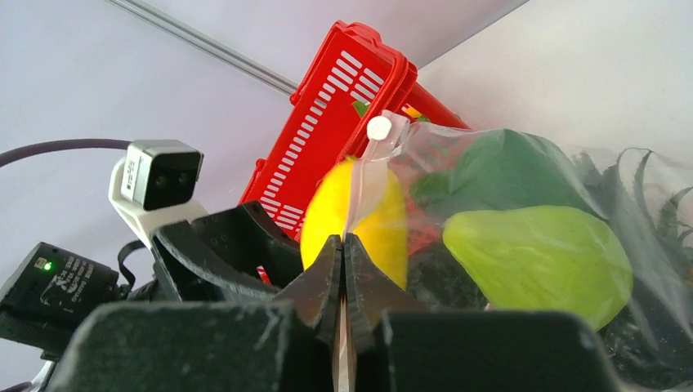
Looking through the camera, point (384, 38) is about 73.0 cm away.
The distance between the lens and point (108, 135) is 76.9 cm.
From where the picture was taken, point (336, 127) is about 64.0 cm away.
